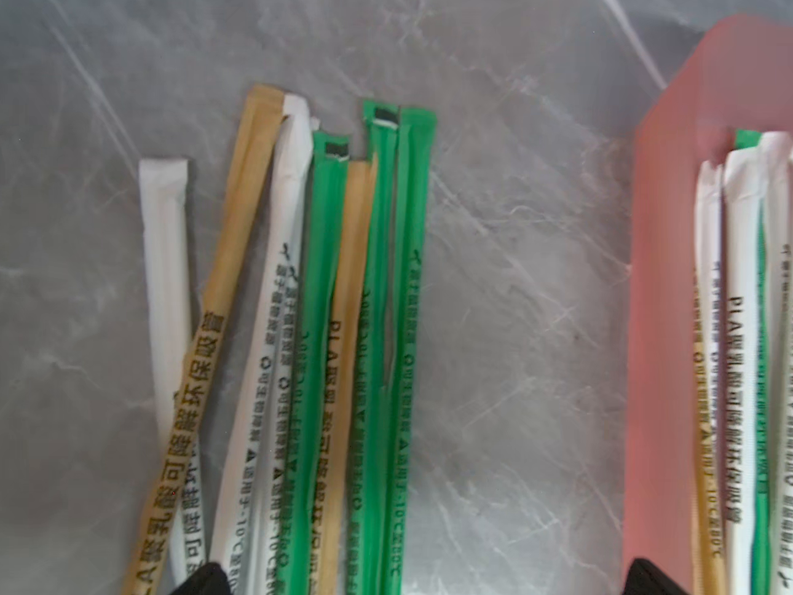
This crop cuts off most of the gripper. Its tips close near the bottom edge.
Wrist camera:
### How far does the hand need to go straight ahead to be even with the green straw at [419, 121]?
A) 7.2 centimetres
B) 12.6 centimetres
B

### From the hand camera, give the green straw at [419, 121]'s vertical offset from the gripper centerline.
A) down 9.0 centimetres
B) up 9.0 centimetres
B

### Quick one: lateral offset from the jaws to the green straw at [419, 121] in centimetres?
Left 0.5 centimetres.

